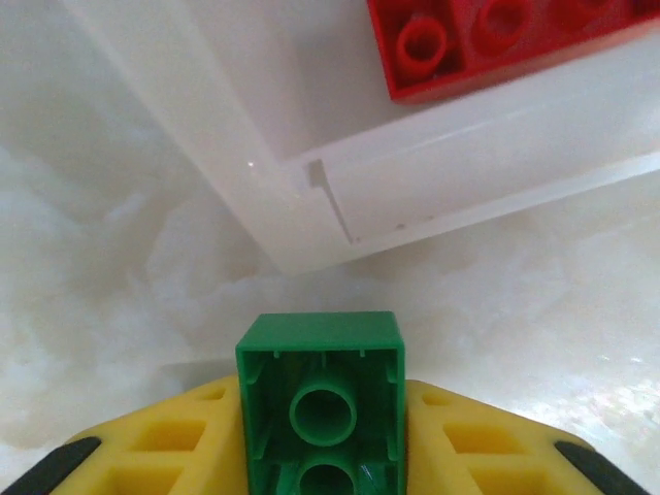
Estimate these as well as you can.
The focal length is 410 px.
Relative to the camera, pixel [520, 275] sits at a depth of 107 mm.
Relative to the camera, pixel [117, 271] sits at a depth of 120 mm.
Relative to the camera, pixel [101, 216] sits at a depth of 119 mm.
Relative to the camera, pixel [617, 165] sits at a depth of 68 mm.
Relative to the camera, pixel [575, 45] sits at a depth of 79 mm.
